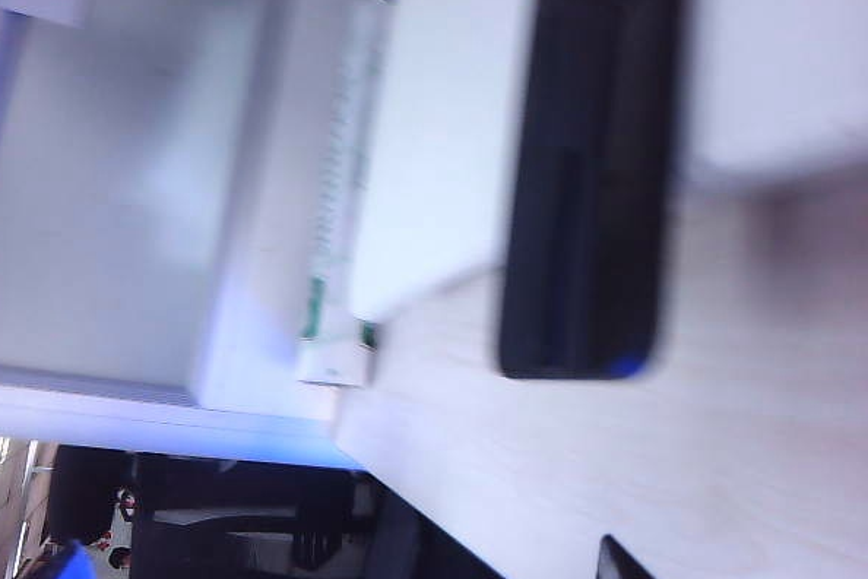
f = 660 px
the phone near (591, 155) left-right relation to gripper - right
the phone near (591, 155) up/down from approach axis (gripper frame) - up 1.2 centimeters
